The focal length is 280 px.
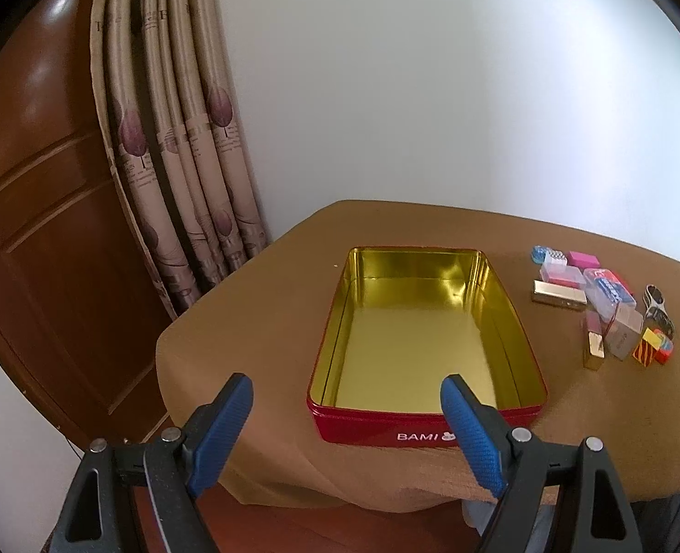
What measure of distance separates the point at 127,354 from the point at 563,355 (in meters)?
1.148

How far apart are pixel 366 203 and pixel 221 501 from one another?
105.2 cm

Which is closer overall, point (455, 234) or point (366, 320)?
point (366, 320)

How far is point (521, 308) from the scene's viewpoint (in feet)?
1.119

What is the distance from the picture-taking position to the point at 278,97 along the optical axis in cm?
72.2

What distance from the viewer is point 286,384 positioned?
292 mm

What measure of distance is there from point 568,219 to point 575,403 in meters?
0.533

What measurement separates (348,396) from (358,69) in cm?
73.1

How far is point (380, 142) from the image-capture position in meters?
0.677

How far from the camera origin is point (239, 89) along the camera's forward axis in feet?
2.477

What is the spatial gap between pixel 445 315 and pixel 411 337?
61 millimetres

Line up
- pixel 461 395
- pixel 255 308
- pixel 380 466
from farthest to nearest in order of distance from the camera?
pixel 255 308 > pixel 380 466 > pixel 461 395

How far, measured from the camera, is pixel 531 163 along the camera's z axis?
514 mm

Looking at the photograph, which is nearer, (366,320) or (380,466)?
(380,466)

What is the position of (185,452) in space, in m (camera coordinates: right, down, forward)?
(-0.046, 0.050, 0.061)

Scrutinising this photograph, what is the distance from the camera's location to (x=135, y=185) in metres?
0.611

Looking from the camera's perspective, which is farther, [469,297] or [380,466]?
[469,297]

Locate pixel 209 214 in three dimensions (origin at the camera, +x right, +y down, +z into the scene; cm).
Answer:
(-43.0, -20.8, 84.7)

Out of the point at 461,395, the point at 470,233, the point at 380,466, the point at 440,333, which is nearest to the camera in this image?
the point at 461,395

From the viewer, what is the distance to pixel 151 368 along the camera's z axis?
0.841 meters

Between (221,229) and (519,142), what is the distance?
0.910 metres

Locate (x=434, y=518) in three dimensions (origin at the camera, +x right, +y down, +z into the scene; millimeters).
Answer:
(266, 680, 543)

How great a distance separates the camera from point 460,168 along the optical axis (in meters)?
0.615
